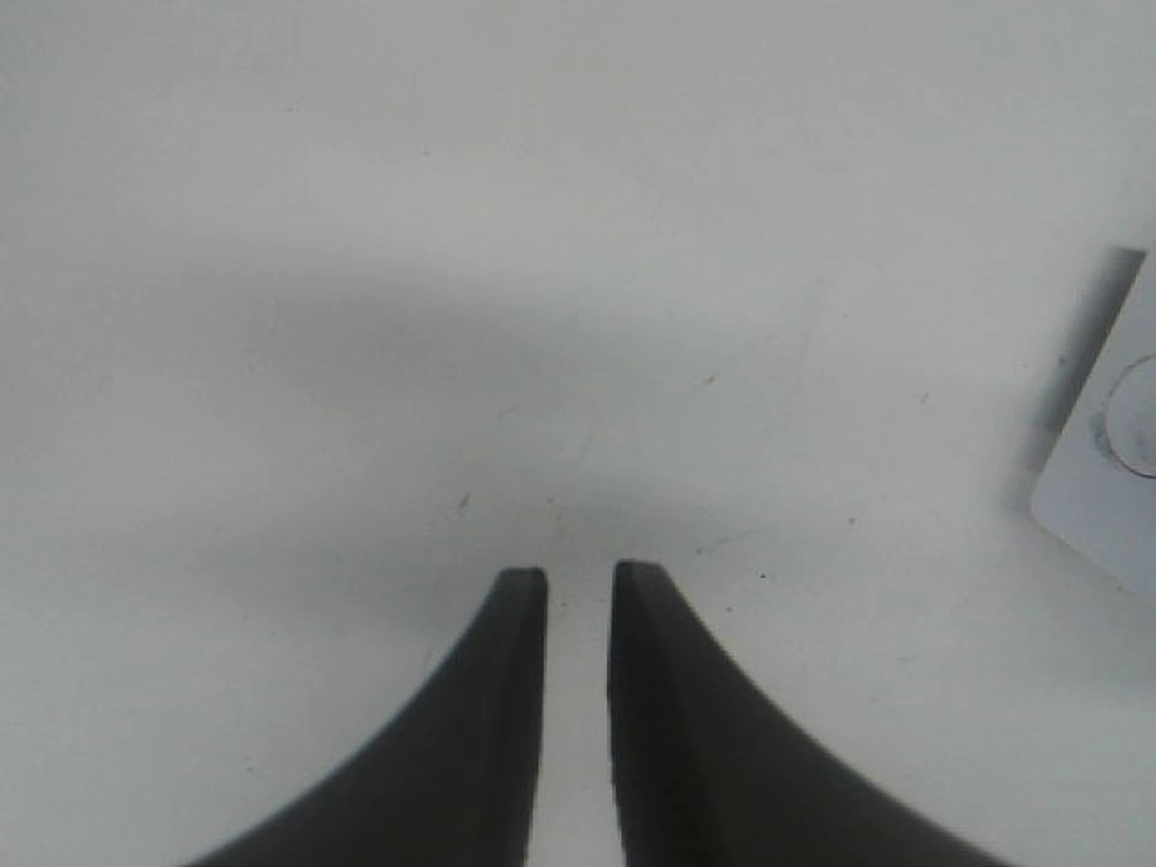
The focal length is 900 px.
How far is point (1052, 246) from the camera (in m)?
0.280
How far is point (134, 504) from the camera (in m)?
0.245
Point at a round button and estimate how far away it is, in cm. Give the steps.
Position in the image: (1129, 419)
Edges: (1130, 365), (1130, 470)
Span in pixels = 470 − 365 = 105 px
Real span ≈ 3.1 cm
Depth = focal length × real span ÷ span in pixels = 900 × 3.1 ÷ 105 = 26.6 cm
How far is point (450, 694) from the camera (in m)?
0.085
